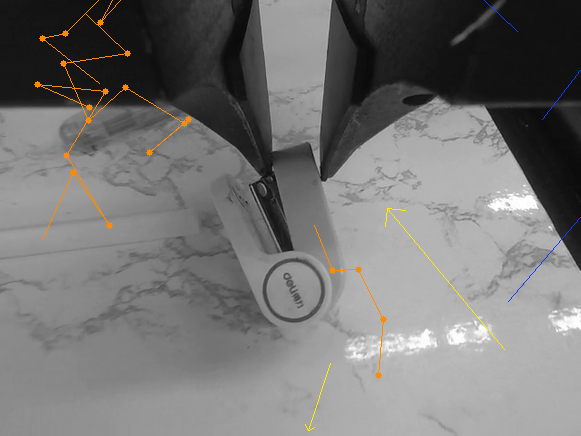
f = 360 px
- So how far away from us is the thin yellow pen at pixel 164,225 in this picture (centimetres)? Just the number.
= 16.0
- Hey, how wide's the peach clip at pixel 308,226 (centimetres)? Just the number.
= 3.5
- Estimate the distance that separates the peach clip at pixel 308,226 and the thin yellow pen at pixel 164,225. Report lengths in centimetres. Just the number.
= 7.1
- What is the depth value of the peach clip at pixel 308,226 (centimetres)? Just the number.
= 12.7
